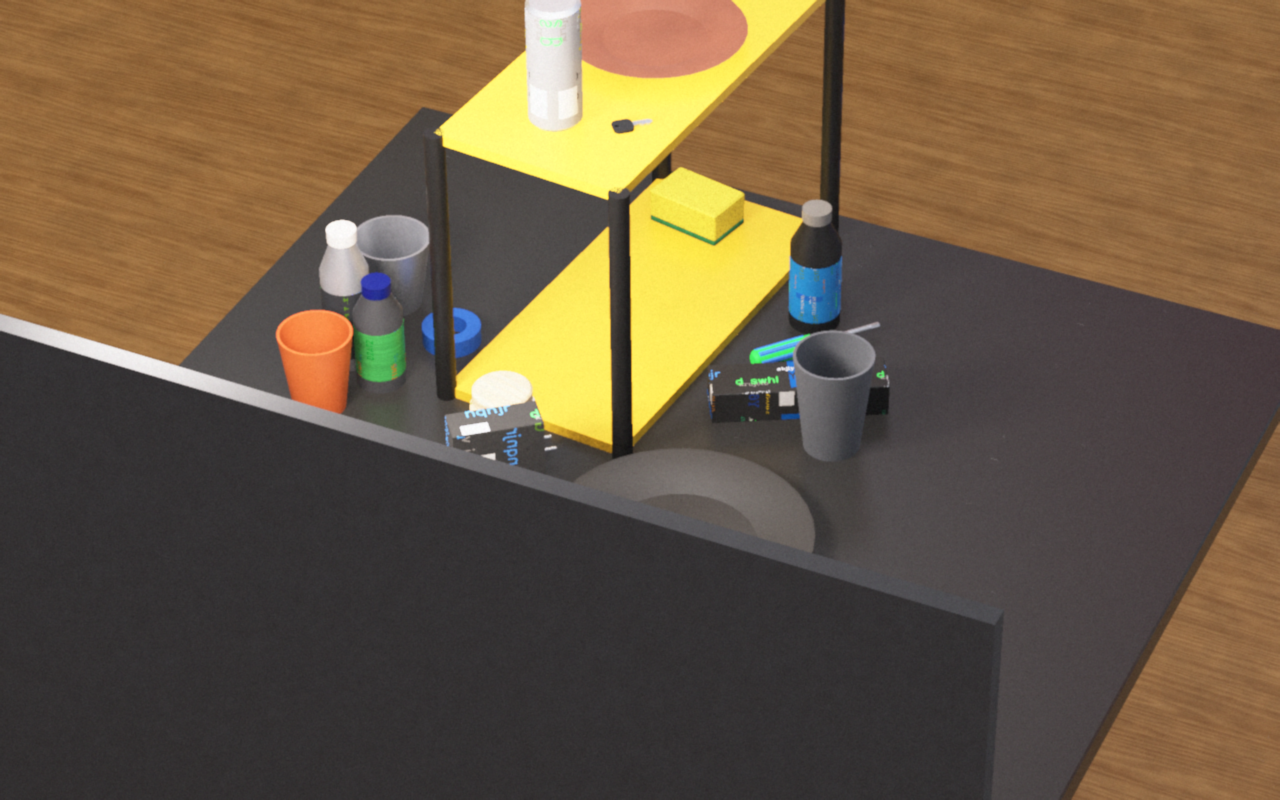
**Question:** please estimate depth for the key at (628,125)
**Answer:** 3.61 meters

**Question:** The surface at (239,342) — depth?
**Answer:** 3.88 meters

**Question:** Not the pixel distance, the real one: how far is the cup at (317,358) from the key at (628,125)?
**Answer:** 0.39 meters

**Question:** I'd like the distance from the camera to the cup at (317,358).
**Answer:** 3.71 meters

**Question:** How far away from the viewer does the sponge at (697,206) sit?
**Answer:** 3.98 meters

**Question:** Give the depth of the bottle at (815,271) relative to the camera.
**Answer:** 3.83 meters

**Question:** How far are the sponge at (697,206) and the bottle at (815,271) from each other?
**Answer:** 0.20 meters

**Question:** How far is the surface at (571,730) from me, looking through this camera?
**Answer:** 3.20 meters

